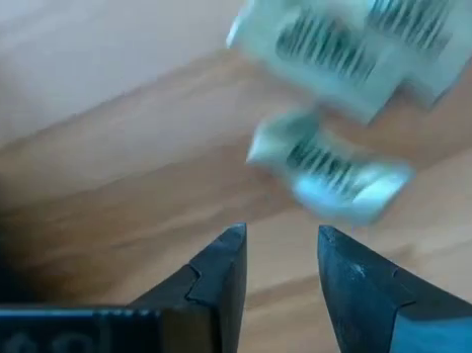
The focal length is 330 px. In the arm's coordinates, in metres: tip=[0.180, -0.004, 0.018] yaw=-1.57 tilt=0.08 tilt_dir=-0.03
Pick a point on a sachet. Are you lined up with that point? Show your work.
Sachet: at (336, 177)
Spot straight below the gripper: (280, 211)
Error right in the image ~ 0.022 m
Error up in the image ~ 0.015 m
Image right, in the arm's axes = (cos(yaw), sin(yaw)) = (cos(-1.57), sin(-1.57)) = (0.001, -1.000)
Image up, in the arm's axes = (-sin(yaw), cos(yaw)) = (1.000, 0.001)
Move = error right * image right + error up * image up = 0.022 * (0.001, -1.000) + 0.015 * (1.000, 0.001) = (0.015, -0.022) m
Goal = tip + move = (0.180, -0.004) + (0.015, -0.022) = (0.195, -0.026) m
Length of the move = sqrt(0.015**2 + (-0.022)**2) = 0.027 m
Lined up (within 0.02 m)? 0.027 >= 0.02, so no
